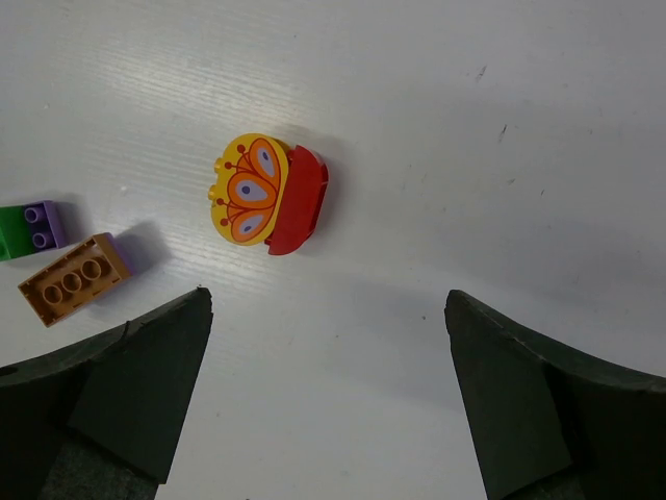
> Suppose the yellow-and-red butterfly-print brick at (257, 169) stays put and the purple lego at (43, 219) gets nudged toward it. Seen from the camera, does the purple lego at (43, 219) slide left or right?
Right.
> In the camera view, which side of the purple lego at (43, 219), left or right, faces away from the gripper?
Left.
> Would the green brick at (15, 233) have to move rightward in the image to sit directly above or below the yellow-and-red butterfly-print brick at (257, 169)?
Yes.
